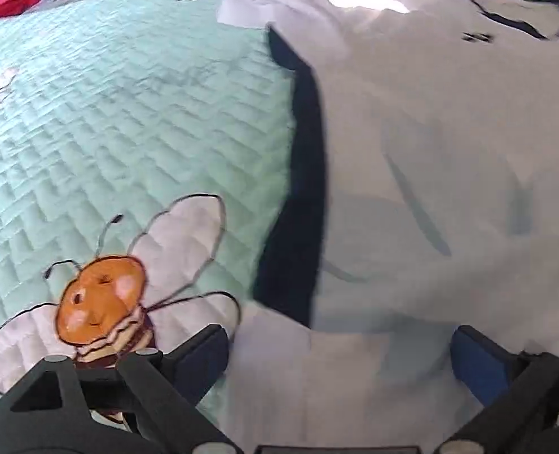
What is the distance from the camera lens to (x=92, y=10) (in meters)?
0.536

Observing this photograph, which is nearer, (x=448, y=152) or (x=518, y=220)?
(x=518, y=220)

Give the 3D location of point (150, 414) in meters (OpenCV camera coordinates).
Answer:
(-0.026, 0.036, 0.074)

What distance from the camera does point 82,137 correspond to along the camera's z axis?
0.914 feet

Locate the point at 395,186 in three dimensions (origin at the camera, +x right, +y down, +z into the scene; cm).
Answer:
(5.6, -2.0, 19.5)

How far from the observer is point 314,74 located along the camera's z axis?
273 mm

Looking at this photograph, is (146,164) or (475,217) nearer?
(475,217)

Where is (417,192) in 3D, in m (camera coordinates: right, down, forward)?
(0.066, -0.017, 0.191)

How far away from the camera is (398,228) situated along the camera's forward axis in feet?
0.583

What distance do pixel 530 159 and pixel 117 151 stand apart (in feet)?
0.828

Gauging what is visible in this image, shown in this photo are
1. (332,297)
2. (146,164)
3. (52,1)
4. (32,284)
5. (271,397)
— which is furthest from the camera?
(52,1)

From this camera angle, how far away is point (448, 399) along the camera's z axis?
124mm

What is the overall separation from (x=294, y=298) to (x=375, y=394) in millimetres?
48

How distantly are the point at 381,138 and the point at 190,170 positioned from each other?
0.352 ft

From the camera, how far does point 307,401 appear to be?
131mm

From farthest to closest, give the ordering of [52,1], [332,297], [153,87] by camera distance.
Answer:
[52,1] → [153,87] → [332,297]

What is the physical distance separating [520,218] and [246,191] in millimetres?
135

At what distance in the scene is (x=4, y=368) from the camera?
157 millimetres

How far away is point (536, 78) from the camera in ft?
0.866

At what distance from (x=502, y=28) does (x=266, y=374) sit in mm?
387

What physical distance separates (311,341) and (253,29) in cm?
32.1

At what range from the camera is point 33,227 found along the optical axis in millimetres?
220

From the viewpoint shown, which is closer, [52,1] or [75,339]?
[75,339]
